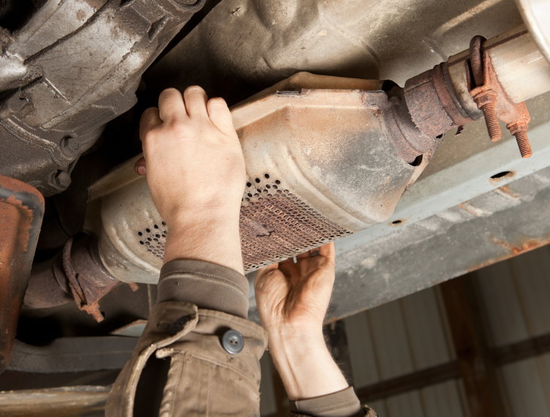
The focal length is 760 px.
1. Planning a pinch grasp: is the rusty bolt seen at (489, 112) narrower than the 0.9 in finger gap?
yes
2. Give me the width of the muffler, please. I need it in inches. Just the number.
6.4
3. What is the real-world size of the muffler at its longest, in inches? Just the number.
13.3
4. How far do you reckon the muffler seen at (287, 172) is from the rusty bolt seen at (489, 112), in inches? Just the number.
7.9
